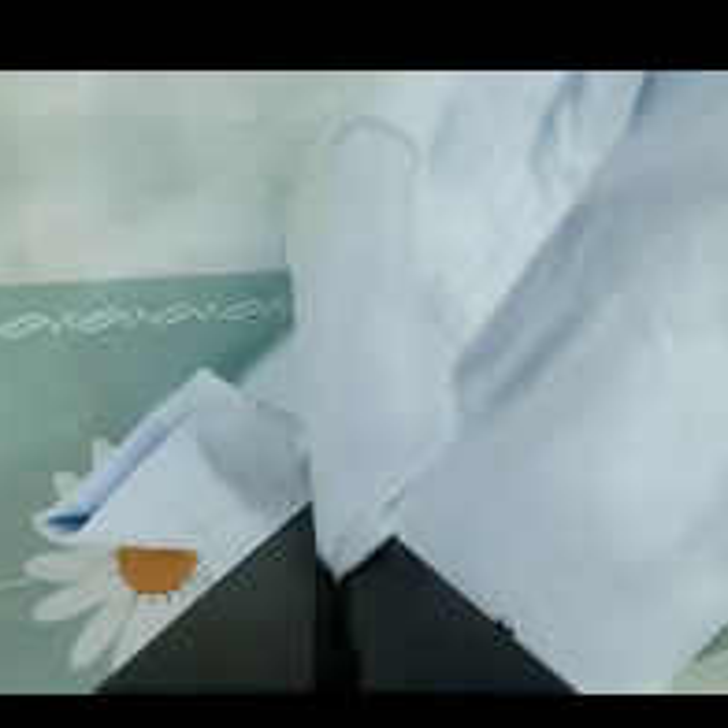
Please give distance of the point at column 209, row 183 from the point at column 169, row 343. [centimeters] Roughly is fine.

About 8cm.

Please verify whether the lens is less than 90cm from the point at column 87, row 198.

Yep.

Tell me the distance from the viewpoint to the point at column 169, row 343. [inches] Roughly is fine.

About 17in.

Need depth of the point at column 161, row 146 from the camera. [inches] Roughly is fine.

About 17in.

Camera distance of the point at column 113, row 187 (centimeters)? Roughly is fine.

About 43cm.

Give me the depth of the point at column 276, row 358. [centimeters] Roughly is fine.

About 45cm.

